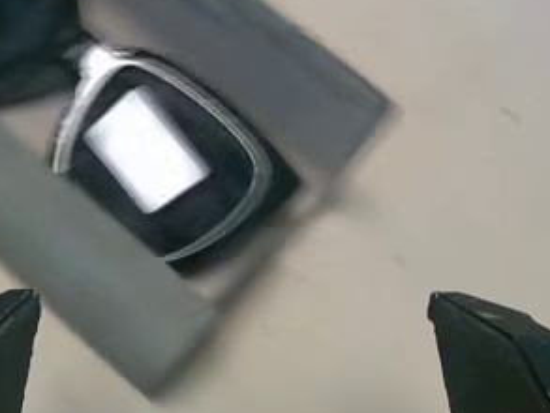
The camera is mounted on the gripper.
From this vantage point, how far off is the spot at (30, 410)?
6.6 inches
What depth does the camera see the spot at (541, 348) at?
4.1 inches
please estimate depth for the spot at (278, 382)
7.7 inches
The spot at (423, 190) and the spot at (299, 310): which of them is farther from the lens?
the spot at (423, 190)
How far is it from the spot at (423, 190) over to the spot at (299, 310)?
2.6 inches
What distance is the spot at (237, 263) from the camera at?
7.8 inches
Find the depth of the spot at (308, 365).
7.9 inches
